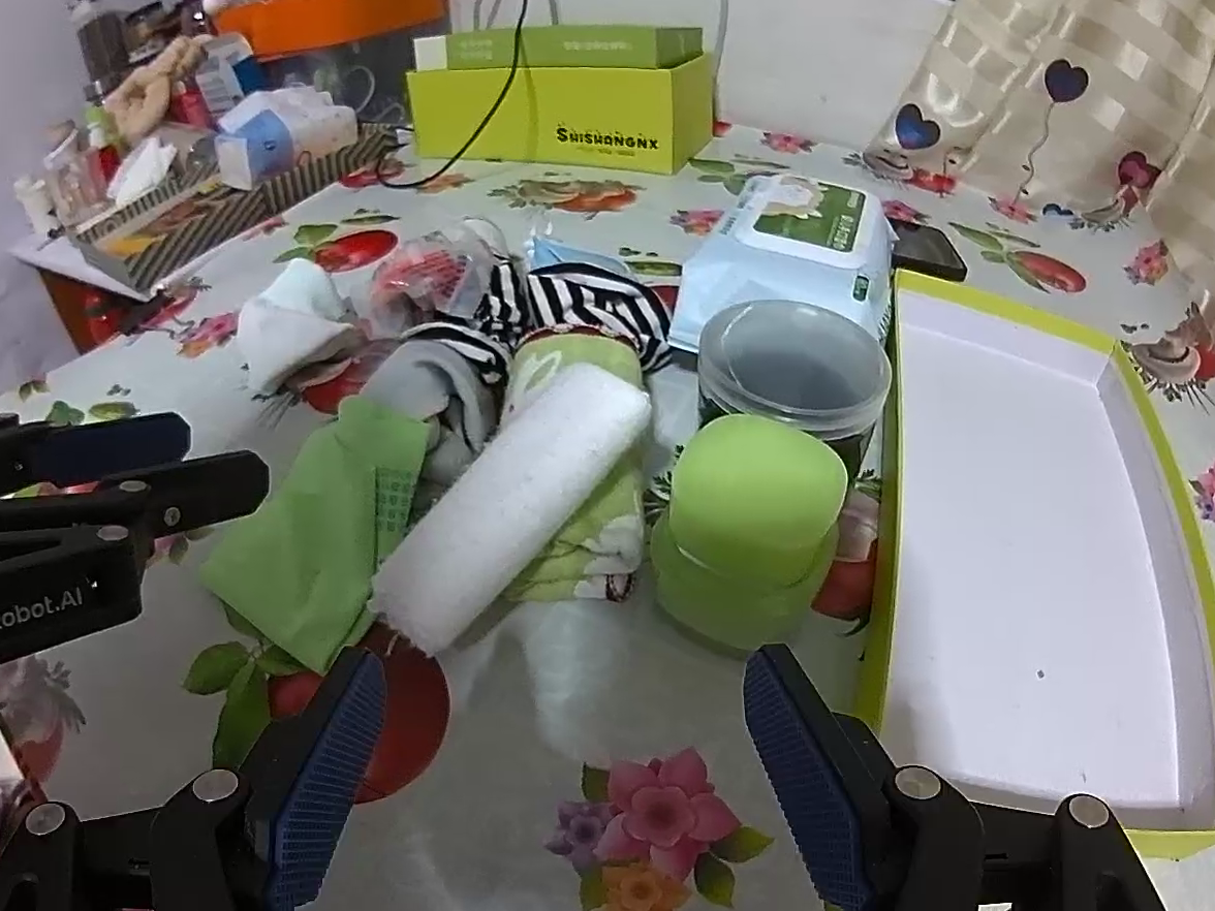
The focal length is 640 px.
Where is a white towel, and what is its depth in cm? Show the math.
Location: (559, 446)
Endpoints: (398, 628), (619, 379)
Apparent size = √((619 - 398)² + (628 - 379)²) = 333 px
Real size ≈ 9.8 cm
Distance = focal length × real size / apparent size = 640 × 9.8 / 333 = 18.8 cm
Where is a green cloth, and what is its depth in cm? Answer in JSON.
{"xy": [294, 568], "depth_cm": 22.6}
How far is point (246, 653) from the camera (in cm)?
21.0
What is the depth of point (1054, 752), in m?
0.152
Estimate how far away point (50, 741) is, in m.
0.180
